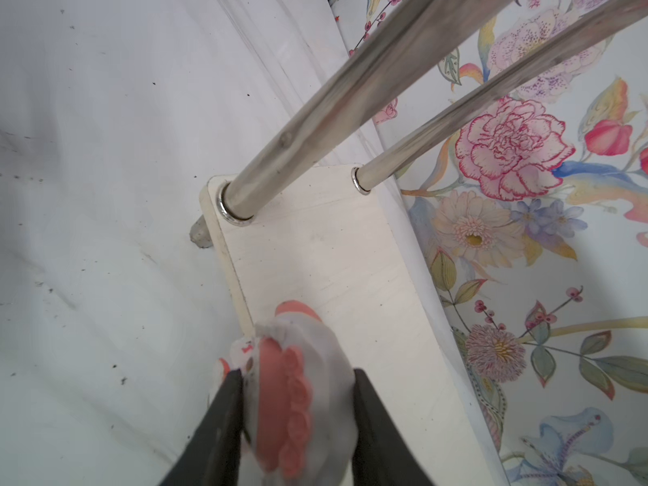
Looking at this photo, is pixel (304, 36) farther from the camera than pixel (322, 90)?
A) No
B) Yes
B

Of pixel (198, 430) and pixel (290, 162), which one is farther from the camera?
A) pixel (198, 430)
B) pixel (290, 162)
B

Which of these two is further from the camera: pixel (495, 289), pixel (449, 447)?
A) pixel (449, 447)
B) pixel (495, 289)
B

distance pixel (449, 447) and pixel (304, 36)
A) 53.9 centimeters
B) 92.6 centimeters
A

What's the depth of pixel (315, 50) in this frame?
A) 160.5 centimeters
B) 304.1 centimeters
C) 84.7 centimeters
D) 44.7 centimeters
D

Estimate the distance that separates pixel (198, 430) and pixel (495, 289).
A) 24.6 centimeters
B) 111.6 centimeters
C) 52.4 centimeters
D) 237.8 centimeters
C

